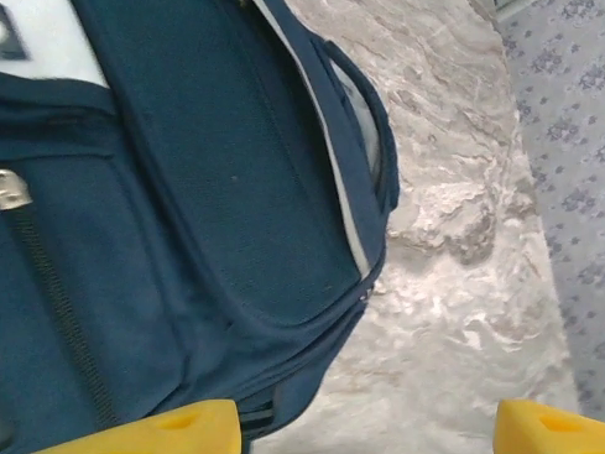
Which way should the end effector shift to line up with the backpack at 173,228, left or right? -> My answer: left.
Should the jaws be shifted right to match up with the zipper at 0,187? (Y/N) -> N
